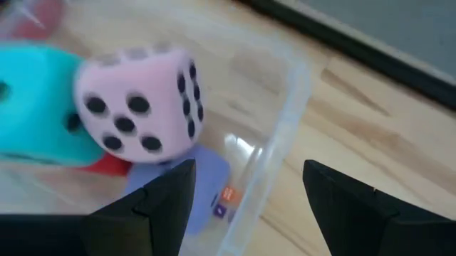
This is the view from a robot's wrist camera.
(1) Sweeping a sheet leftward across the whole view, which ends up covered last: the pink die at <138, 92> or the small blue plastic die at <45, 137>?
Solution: the small blue plastic die
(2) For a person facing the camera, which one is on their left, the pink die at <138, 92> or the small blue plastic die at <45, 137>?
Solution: the pink die
